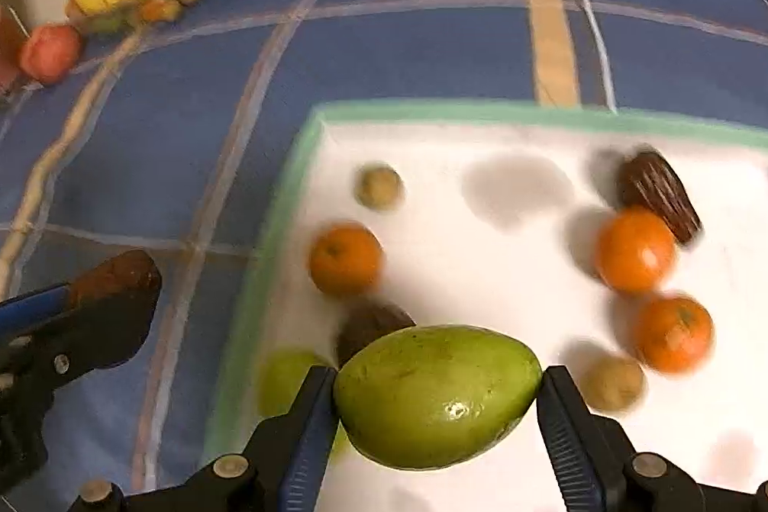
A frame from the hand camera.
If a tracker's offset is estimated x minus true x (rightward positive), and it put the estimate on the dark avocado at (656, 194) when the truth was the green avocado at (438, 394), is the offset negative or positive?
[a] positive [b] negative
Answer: [a] positive
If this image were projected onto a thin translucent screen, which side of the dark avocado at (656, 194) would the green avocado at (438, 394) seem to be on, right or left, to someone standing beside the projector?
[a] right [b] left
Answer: [b] left
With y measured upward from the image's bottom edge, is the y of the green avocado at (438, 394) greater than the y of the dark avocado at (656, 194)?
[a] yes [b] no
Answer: [b] no
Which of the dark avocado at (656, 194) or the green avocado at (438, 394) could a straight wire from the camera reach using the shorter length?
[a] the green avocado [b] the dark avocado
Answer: [a] the green avocado
